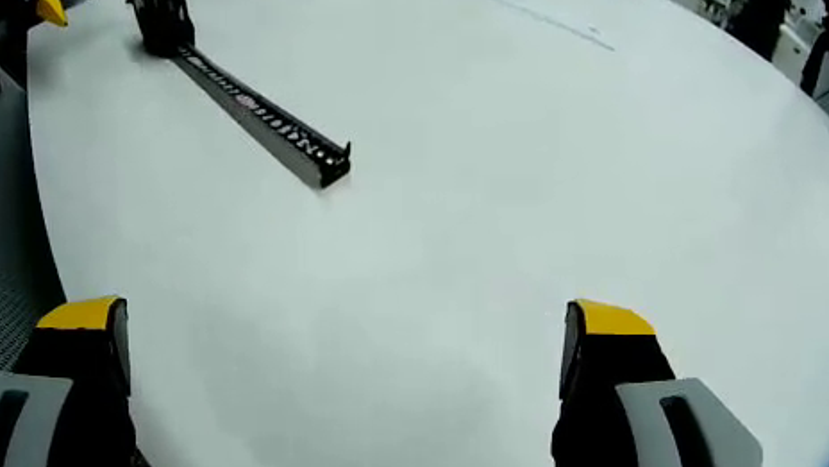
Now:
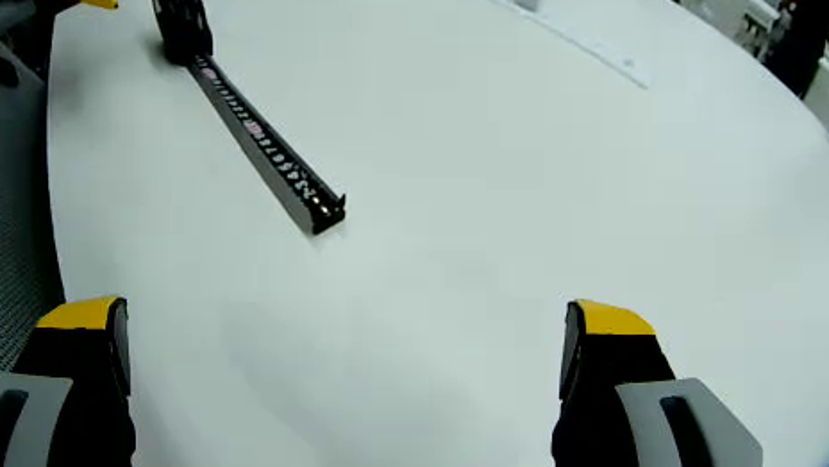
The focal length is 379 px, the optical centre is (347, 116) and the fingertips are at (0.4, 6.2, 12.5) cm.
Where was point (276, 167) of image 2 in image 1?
[274, 131]
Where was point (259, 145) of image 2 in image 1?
[255, 114]
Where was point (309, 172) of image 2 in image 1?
[310, 131]
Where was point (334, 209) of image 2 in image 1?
[339, 160]
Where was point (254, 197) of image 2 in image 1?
[254, 162]
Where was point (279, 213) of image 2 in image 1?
[281, 172]
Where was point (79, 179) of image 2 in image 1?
[68, 171]
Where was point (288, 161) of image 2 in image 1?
[286, 125]
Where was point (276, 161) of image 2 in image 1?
[274, 126]
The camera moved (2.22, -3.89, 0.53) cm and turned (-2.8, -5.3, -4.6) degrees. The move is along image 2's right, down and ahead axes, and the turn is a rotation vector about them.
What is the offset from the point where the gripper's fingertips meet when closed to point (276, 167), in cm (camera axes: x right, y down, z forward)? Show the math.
In image 1: (274, 131)
Lens distortion: small
With the camera's turn undone = (274, 131) rotated by (2.8, 5.3, 4.6) degrees = (310, 108)
Disparity in y = 108 − 167 = -59 px
Pixels from centre = 108 − 116 = -8 px
Depth = (focal length × move down − pixels from centre × move ahead) ÷ disparity = (379 × (-3.89) − (-8) × 0.53) ÷ (-59) = (-1474.31 − (-4.24)) ÷ (-59) = -1470.07 ÷ (-59) = 24.9 cm
Right of the camera = (x − centre x) × depth ÷ focal length = (276 − 347) × 24.9 ÷ 379 = -4.7 cm
Down from the camera = (y − centre y) × depth ÷ focal length = (167 − 116) × 24.9 ÷ 379 = 3.4 cm
Offset = (right, down, depth) − fingertips = (-4.7, 3.4, 24.9) − (0.4, 6.2, 12.5) = (-5.1, -2.8, 12.4) cm
Between the fingers? no
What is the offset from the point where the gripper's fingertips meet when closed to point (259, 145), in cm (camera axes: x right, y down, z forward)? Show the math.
In image 1: (255, 114)
Lens distortion: small
With the camera's turn undone = (255, 114) rotated by (2.8, 5.3, 4.6) degrees = (292, 90)
Disparity in y = 90 − 145 = -55 px
Pixels from centre = 90 − 116 = -26 px
Depth = (focal length × move down − pixels from centre × move ahead) ÷ disparity = (379 × (-3.89) − (-26) × 0.53) ÷ (-55) = (-1474.31 − (-13.78)) ÷ (-55) = -1460.53 ÷ (-55) = 26.6 cm
Right of the camera = (x − centre x) × depth ÷ focal length = (259 − 347) × 26.6 ÷ 379 = -6.2 cm
Down from the camera = (y − centre y) × depth ÷ focal length = (145 − 116) × 26.6 ÷ 379 = 2.0 cm
Offset = (right, down, depth) − fingertips = (-6.2, 2.0, 26.6) − (0.4, 6.2, 12.5) = (-6.6, -4.2, 14.1) cm
Between the fingers? no
